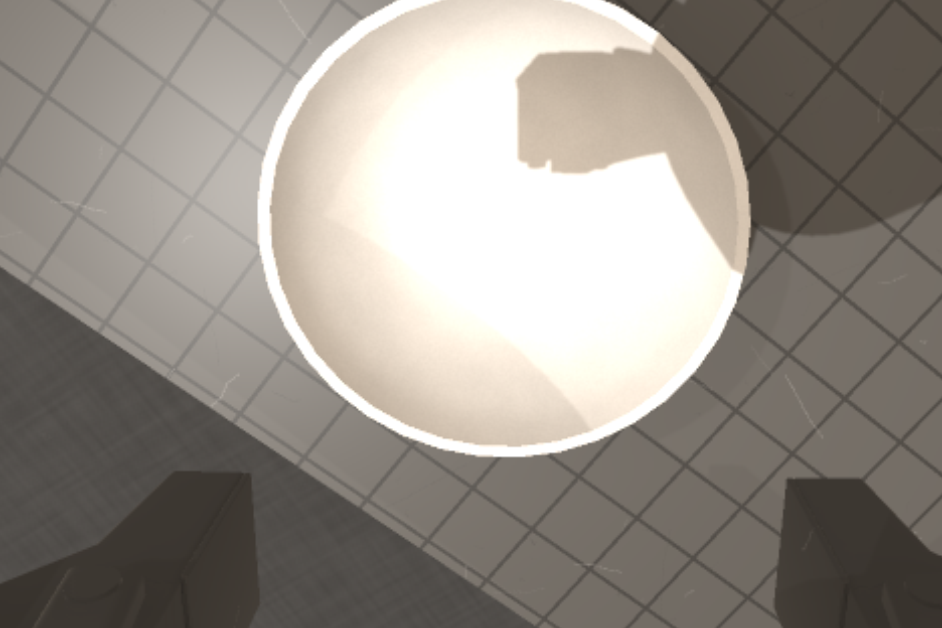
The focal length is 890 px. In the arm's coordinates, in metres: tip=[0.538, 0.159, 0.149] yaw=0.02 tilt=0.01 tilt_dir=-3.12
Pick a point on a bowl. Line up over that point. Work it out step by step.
Bowl: pixel (504, 218)
Going straight down, the gripper lands at: (531, 241)
Error right in the image ≈ -0.007 m
Error up in the image ≈ 0.006 m
Image right, in the arm's axes = (cos(yaw), sin(yaw)) = (cos(0.02), sin(0.02)) = (1.000, 0.020)
Image up, in the arm's axes = (-sin(yaw), cos(yaw)) = (-0.020, 1.000)
Move = error right * image right + error up * image up = -0.007 * (1.000, 0.020) + 0.006 * (-0.020, 1.000) = (-0.007, 0.006) m
Goal = tip + move = (0.538, 0.159) + (-0.007, 0.006) = (0.531, 0.165) m
Length of the move = sqrt((-0.007)^2 + 0.006^2) = 0.009 m
Lined up already (within 0.02 m)? 0.009 < 0.02, so yes
